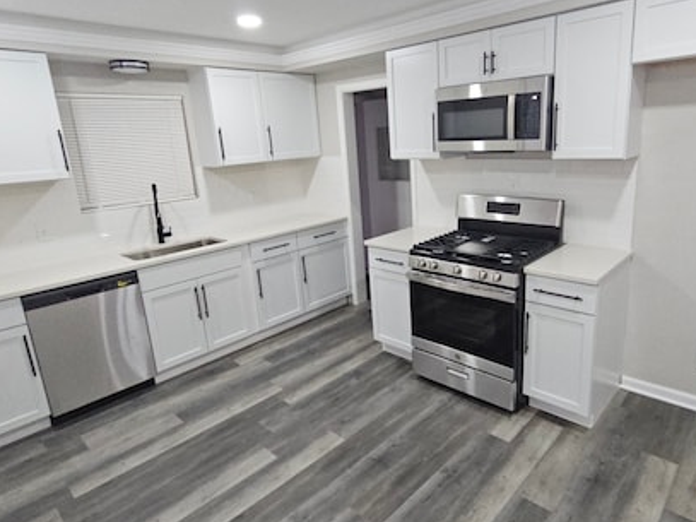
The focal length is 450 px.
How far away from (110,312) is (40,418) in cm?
71

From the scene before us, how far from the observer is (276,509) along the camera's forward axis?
2.23m

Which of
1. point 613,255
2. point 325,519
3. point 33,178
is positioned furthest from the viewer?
point 33,178

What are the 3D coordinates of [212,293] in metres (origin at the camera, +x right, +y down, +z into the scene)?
(-1.01, 0.24, 3.60)

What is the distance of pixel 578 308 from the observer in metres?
2.29

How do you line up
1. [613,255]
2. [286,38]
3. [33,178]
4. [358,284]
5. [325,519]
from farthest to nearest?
[358,284], [286,38], [33,178], [613,255], [325,519]

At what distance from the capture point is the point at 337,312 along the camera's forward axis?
4497 mm

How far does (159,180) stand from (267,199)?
1.01m

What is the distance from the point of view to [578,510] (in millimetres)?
1971

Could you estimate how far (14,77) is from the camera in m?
2.85

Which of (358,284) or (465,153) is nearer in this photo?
(465,153)

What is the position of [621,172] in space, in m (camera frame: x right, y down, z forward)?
(1.64, -0.53, 2.52)

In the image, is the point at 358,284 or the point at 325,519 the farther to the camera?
the point at 358,284

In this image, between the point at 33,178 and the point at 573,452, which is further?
the point at 33,178

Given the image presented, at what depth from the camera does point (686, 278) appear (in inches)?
94.4

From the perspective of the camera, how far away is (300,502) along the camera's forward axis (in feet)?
7.38

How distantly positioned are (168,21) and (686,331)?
3729mm

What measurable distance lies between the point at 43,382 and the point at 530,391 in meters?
2.94

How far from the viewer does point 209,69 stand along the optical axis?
143 inches

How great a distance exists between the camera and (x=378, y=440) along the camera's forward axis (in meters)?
2.59

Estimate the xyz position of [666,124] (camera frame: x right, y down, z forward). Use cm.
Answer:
(177, -76, 230)

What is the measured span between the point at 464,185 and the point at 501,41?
3.54 ft

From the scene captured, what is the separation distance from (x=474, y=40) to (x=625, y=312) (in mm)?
1925
